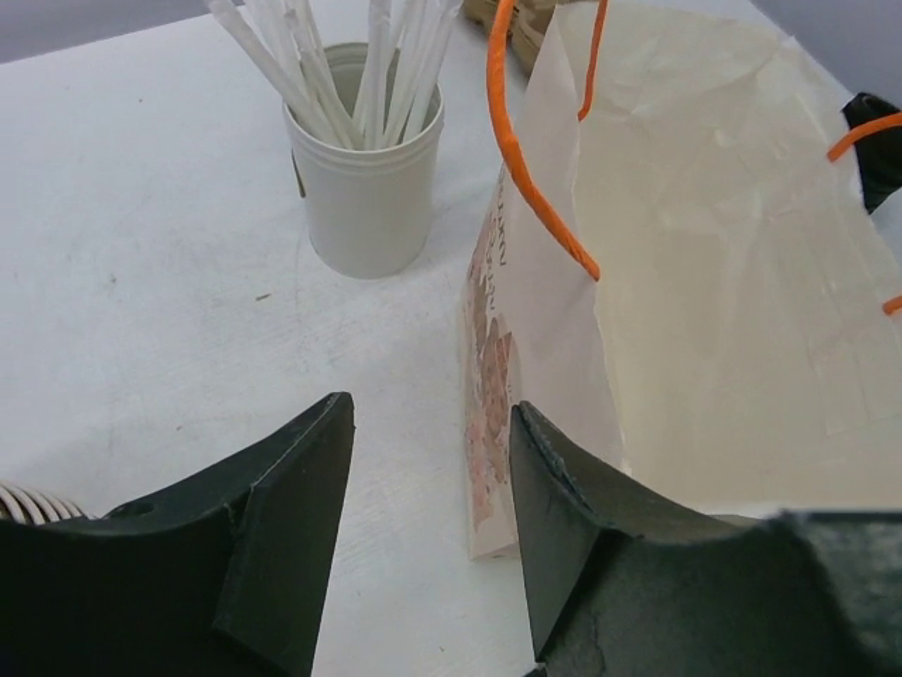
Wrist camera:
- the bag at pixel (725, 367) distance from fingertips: 21.5 centimeters
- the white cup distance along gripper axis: 24.1 centimeters
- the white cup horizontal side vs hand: left
